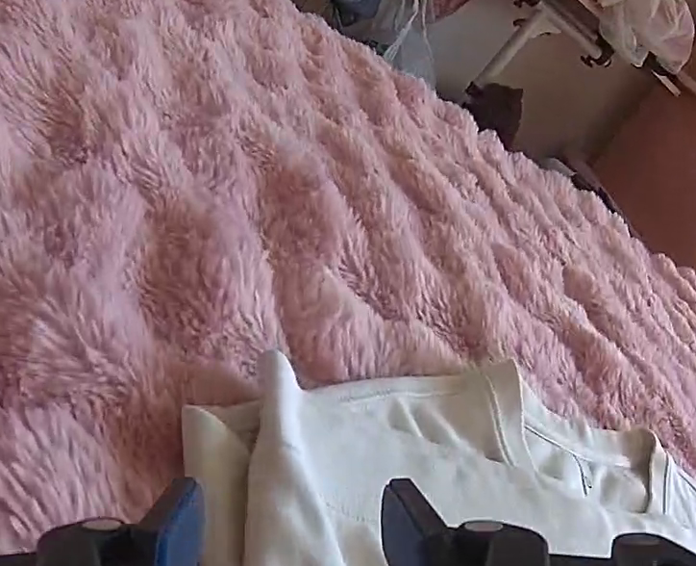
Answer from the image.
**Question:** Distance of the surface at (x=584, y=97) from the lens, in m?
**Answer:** 1.75

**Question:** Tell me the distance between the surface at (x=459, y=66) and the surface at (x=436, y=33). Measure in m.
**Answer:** 0.10

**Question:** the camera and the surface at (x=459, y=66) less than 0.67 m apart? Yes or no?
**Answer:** No.

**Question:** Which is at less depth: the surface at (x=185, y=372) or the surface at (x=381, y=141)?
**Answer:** surface at (x=185, y=372)

